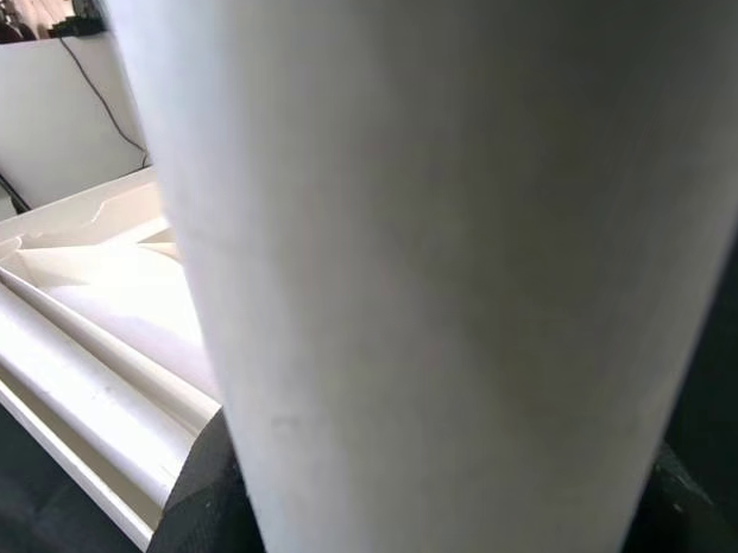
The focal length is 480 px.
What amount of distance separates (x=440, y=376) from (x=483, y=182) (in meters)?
0.02

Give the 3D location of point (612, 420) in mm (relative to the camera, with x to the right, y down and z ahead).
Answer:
(27, 16, 54)

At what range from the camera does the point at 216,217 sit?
0.05m

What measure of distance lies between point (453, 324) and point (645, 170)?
2.2 cm

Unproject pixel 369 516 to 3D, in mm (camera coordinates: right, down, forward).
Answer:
(0, 28, 56)

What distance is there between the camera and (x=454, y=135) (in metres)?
0.04

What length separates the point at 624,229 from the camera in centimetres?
4.3

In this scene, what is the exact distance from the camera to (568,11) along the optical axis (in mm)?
36

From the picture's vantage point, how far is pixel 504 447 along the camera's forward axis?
5.1 cm

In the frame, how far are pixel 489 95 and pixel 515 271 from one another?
0.61 inches

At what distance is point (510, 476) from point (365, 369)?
0.84 inches

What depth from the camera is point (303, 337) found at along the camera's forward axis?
0.05m

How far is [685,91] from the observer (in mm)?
40

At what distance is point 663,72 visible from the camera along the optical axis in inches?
1.52

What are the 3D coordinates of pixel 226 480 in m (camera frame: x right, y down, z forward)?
(-0.019, 0.027, 0.063)

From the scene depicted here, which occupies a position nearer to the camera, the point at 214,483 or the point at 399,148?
the point at 399,148

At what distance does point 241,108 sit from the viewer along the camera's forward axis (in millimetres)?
41

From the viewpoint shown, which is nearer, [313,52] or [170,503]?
[313,52]

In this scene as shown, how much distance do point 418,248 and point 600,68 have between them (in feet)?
0.07

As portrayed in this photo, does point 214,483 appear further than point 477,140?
Yes
